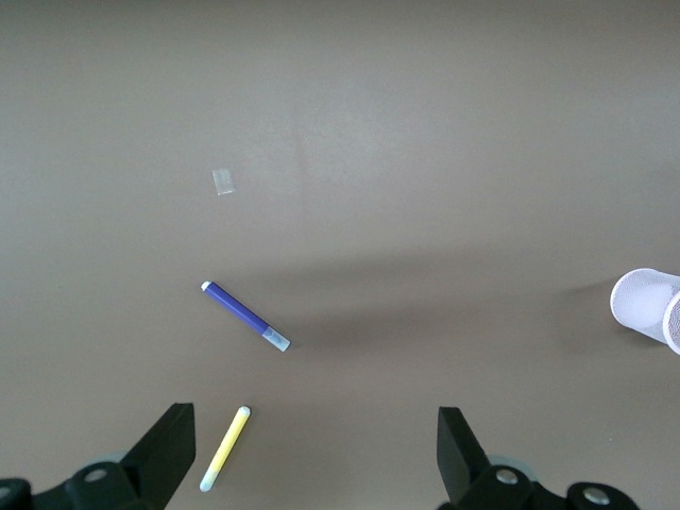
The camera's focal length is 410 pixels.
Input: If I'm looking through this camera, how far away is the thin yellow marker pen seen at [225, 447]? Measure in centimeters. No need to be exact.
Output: 55 centimeters
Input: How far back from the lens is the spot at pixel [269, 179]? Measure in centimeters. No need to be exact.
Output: 50 centimeters
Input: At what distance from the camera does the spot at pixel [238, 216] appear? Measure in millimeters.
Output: 508 millimeters
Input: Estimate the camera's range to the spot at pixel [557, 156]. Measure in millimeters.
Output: 501 millimeters
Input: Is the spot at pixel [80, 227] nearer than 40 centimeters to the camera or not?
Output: no
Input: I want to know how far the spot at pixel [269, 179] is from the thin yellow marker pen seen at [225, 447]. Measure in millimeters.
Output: 359 millimeters
